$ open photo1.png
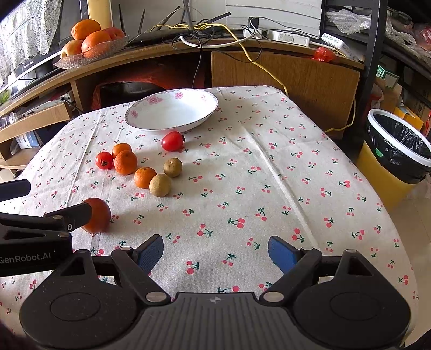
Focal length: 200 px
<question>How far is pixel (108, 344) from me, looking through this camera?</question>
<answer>1.2 inches</answer>
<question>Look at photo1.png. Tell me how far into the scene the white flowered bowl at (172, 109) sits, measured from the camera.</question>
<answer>15.0 inches</answer>
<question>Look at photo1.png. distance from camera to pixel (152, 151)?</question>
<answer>11.8 inches</answer>
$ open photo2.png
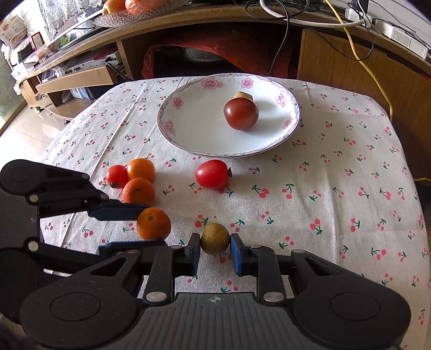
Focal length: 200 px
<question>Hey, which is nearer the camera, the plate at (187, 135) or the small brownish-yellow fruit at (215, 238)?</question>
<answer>the small brownish-yellow fruit</answer>
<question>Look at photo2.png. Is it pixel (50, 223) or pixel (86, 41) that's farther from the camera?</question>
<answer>pixel (86, 41)</answer>
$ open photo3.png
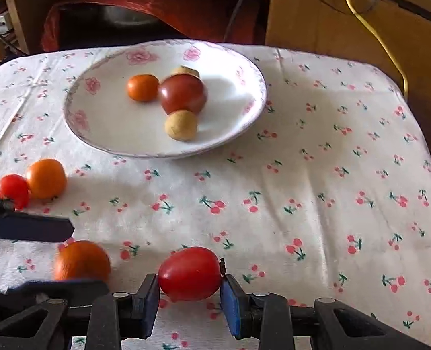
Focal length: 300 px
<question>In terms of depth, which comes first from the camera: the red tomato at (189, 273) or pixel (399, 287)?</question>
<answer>the red tomato at (189, 273)</answer>
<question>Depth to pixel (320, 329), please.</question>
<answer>3.0 inches</answer>
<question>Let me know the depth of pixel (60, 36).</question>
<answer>16.2 inches</answer>
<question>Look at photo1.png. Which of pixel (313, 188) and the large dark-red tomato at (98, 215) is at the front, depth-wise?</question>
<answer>the large dark-red tomato at (98, 215)</answer>
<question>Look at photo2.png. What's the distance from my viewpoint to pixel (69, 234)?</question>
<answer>7.4 inches</answer>
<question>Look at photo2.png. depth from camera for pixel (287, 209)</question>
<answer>7.1 inches</answer>
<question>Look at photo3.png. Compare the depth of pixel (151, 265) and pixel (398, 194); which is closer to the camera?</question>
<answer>pixel (151, 265)</answer>
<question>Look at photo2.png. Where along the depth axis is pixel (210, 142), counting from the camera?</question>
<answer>9.1 inches</answer>
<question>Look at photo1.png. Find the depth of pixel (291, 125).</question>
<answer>13.1 inches</answer>
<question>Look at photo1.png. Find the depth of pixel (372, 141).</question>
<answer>15.2 inches</answer>
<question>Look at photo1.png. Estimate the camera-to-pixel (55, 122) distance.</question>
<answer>16.8 inches</answer>
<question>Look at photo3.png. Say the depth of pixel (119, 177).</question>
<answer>8.8 inches</answer>
